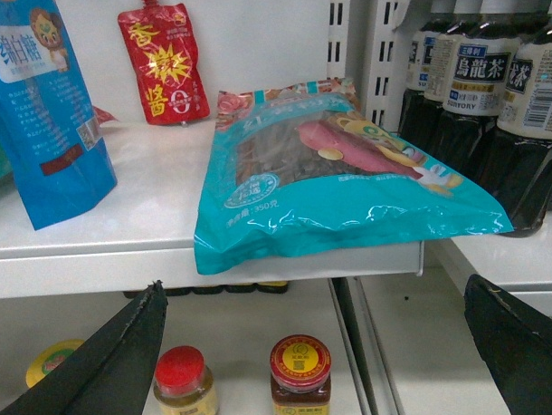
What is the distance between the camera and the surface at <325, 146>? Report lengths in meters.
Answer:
Approximately 0.297 meters.
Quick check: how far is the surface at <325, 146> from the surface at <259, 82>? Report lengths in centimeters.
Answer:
Somewhere around 28.9 centimeters.
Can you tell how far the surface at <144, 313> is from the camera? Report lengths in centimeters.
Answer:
The surface at <144, 313> sits about 8.3 centimeters away.
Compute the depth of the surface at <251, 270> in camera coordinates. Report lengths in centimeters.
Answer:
25.0 centimeters.
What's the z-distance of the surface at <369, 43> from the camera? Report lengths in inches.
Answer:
21.2 inches.
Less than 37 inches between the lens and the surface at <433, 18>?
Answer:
Yep
